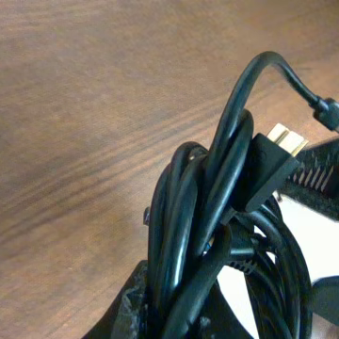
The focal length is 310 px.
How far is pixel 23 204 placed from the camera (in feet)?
0.804

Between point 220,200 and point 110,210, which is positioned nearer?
point 220,200

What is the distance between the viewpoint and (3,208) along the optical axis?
0.237 metres

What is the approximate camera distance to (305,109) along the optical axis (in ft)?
1.520

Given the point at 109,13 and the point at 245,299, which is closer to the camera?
the point at 245,299

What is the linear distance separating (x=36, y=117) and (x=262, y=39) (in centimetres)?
35.4

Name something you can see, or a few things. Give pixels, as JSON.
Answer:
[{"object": "small connector", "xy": [336, 116]}]

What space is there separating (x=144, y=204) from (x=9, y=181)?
0.117m

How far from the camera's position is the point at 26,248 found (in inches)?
9.33

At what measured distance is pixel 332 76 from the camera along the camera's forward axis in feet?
1.740

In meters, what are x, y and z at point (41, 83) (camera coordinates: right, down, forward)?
(-0.115, -0.078, 0.279)

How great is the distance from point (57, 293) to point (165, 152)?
16.3cm

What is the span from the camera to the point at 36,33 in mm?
290

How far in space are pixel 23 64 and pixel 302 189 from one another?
255 mm

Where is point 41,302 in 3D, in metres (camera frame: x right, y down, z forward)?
(-0.096, 0.101, 0.232)

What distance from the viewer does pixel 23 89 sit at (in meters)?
0.271

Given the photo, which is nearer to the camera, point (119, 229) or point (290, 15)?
point (119, 229)

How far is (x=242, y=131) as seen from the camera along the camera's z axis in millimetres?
93
